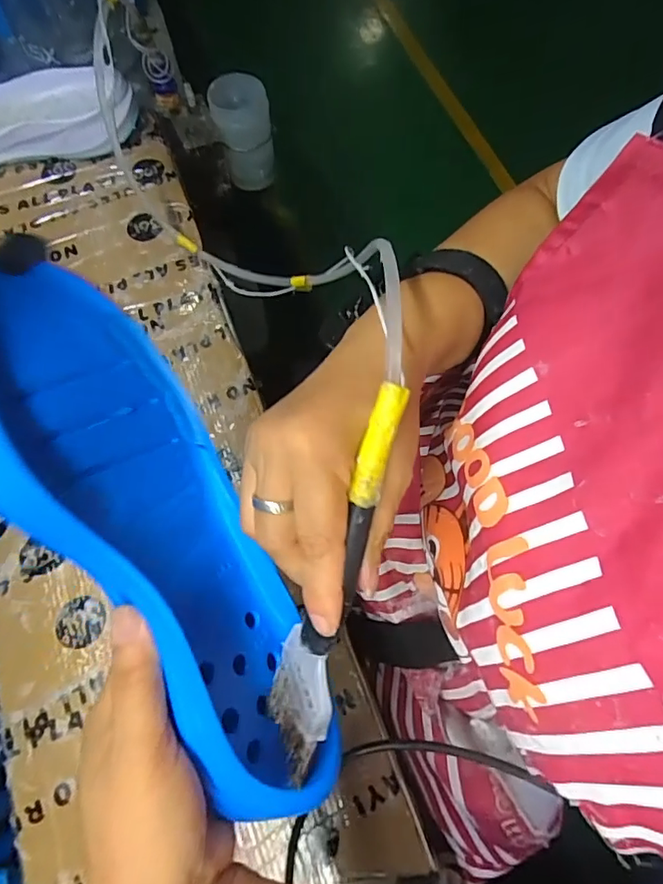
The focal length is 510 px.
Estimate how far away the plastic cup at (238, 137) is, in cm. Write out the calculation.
Opposite edges: (230, 72), (258, 191)
Actual span ≈ 16.3 cm
Apparent span = √((258 - 230)² + (191 - 72)²) = 122 px
Depth = focal length · actual span / apparent span = 510 · 16.3 / 122 = 68.1 cm
